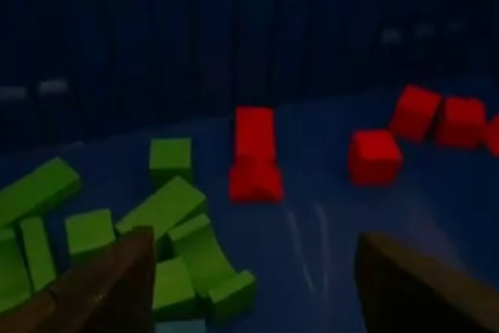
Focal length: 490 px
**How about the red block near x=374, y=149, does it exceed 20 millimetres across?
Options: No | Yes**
Yes

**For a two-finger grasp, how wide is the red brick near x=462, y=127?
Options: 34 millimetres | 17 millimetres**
34 millimetres

